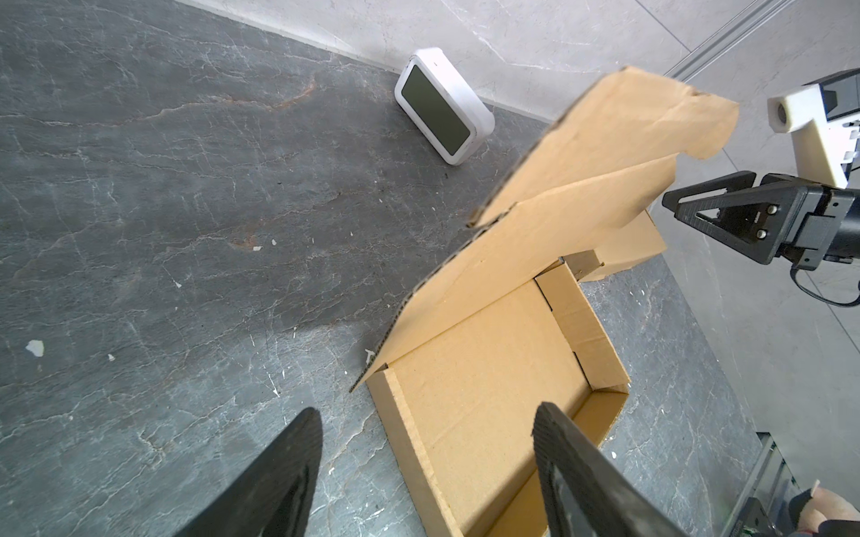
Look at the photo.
### Should you shift left or right to be lined up with the box at (497, 342)?
A: right
B: left
A

### Does the TCP fall short of the box at (497, 342) after 440 mm along its heading?
A: Yes
B: No
B

